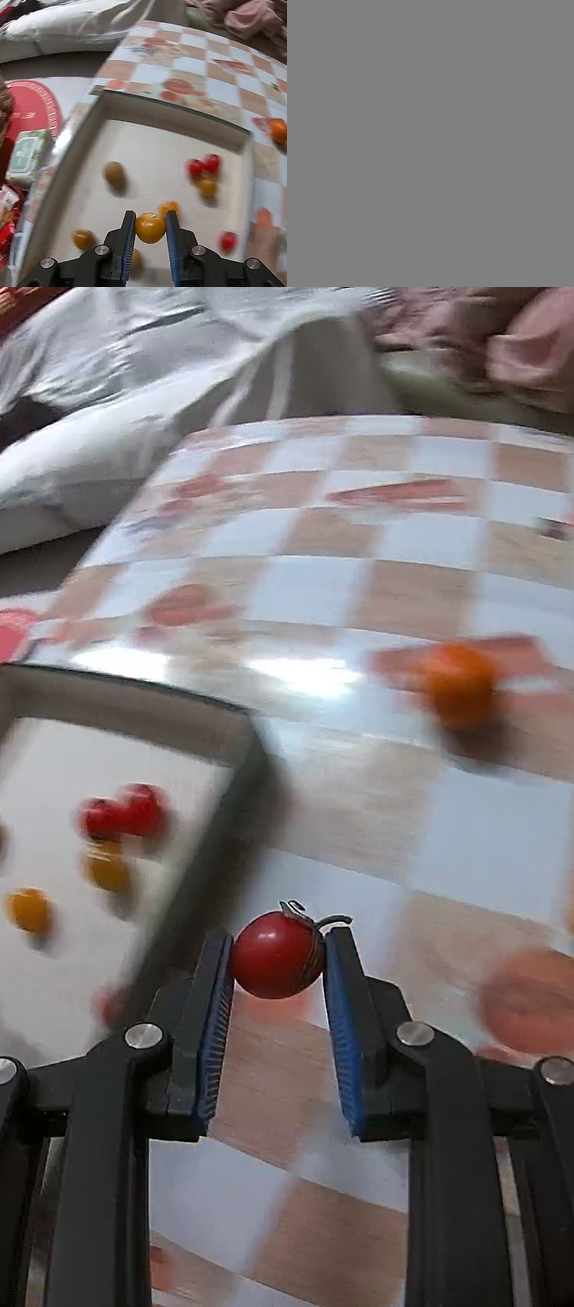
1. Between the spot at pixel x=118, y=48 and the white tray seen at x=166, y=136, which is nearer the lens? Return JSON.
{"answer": "white tray seen at x=166, y=136"}
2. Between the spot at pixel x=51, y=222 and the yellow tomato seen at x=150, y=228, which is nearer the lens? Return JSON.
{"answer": "yellow tomato seen at x=150, y=228"}
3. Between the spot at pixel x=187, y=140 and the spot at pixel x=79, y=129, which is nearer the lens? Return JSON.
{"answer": "spot at pixel x=79, y=129"}
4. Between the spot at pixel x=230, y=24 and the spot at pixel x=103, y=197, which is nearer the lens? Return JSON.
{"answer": "spot at pixel x=103, y=197"}
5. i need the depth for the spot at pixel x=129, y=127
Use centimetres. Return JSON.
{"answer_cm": 23.9}
